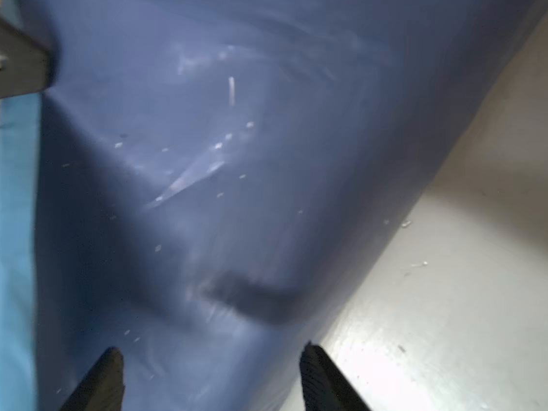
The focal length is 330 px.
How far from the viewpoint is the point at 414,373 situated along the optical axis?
0.167 m

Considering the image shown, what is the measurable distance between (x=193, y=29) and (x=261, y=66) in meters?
0.020

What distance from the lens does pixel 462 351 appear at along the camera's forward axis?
0.518ft

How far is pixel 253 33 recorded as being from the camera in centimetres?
6.9

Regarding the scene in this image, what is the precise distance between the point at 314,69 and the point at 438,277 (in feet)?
0.392

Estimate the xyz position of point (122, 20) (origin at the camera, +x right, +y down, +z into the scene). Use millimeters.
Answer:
(-41, -47, 79)

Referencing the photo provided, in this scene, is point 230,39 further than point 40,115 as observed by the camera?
No

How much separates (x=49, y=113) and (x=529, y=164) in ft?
0.566

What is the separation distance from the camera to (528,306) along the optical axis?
0.147m

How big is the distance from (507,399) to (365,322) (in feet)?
0.174

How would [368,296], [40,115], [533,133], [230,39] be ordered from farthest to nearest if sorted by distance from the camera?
[368,296] > [533,133] > [40,115] > [230,39]

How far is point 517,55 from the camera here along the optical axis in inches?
5.51

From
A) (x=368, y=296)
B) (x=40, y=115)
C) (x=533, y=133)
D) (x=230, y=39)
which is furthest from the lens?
(x=368, y=296)

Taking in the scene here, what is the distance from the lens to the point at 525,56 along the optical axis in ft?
0.458

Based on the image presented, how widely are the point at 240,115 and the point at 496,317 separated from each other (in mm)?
134

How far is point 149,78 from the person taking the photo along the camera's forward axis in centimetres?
8.3

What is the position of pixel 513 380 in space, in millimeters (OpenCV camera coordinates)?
(88, 61, 151)

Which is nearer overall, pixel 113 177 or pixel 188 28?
pixel 188 28

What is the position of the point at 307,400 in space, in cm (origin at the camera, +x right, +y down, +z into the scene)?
(0.6, 4.0, 7.9)

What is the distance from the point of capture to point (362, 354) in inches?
6.94

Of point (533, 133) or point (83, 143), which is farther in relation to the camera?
point (533, 133)

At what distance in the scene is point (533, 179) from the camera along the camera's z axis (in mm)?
143

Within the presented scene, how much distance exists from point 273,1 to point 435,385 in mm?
161
